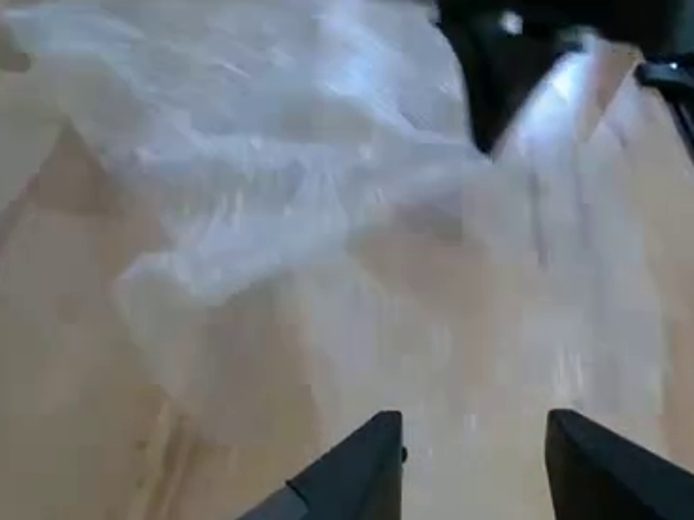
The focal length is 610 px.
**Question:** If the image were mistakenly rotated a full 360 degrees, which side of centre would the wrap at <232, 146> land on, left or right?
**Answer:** left

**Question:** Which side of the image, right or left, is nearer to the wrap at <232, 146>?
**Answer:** left

